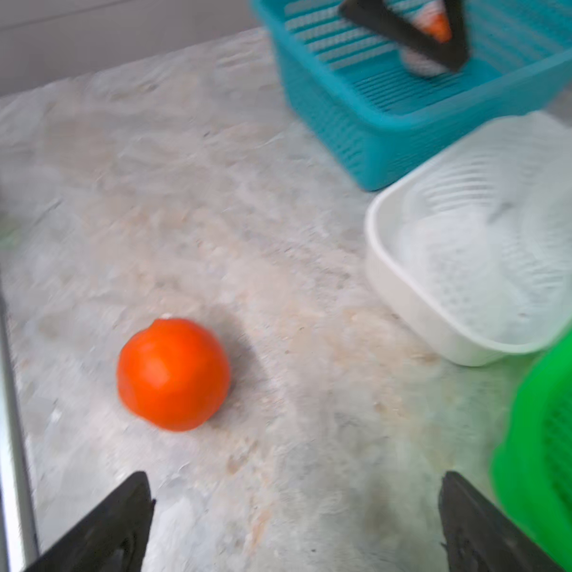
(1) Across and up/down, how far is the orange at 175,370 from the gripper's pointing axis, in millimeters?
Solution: Left: 78 mm; down: 45 mm.
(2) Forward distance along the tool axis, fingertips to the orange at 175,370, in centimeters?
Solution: Approx. 11.0 cm.
